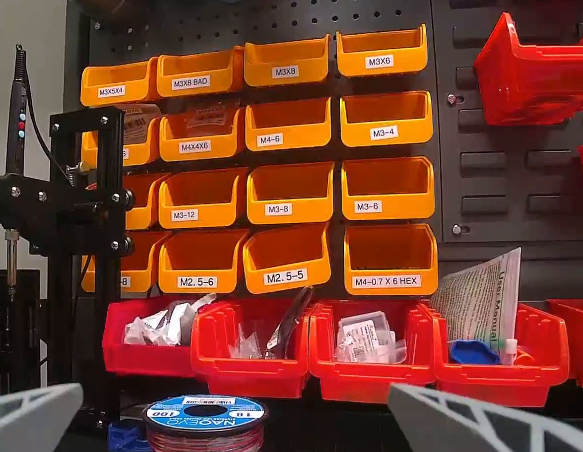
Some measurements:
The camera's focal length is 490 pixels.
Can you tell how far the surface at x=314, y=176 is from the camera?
531 millimeters

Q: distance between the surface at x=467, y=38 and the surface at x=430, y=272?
288 millimeters

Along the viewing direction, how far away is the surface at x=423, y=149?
573 millimeters

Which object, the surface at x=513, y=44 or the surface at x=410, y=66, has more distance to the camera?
the surface at x=410, y=66

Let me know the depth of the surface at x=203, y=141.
531 millimeters

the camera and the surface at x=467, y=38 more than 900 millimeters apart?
no

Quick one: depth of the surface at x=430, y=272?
485 millimeters

